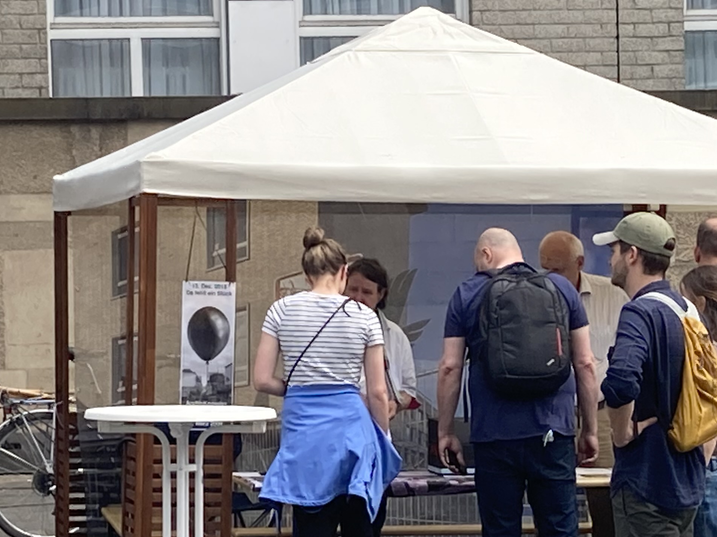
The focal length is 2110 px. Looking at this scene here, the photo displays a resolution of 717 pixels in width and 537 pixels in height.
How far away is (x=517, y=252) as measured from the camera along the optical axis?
903 centimetres

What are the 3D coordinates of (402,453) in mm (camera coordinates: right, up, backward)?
(224, -948, -10769)

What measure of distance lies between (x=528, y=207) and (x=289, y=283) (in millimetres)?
1348

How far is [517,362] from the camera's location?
8.61m

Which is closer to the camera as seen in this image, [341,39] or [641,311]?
[641,311]

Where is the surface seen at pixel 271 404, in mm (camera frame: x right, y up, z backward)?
(-439, -694, -10743)

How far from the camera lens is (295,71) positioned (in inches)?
412

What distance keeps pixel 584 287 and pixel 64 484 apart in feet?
9.65

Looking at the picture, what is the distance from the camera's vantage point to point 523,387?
8629mm

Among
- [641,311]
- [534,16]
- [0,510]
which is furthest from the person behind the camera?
[534,16]

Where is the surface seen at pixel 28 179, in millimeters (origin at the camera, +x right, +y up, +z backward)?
(-2481, 668, -16080)

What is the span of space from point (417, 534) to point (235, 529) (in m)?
0.84

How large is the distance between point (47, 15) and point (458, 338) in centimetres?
871

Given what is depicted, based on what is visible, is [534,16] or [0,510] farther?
[534,16]

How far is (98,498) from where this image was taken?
35.3 ft

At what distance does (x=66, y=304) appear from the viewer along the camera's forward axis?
11549 mm

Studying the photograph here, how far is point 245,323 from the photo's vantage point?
10716 mm

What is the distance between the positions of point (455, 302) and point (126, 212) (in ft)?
5.99

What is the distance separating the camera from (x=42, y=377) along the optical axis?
16.0m

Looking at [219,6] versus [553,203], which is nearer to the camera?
[553,203]

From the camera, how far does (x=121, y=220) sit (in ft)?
34.0

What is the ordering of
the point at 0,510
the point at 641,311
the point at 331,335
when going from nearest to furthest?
the point at 641,311
the point at 331,335
the point at 0,510

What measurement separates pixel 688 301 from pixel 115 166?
3015 mm
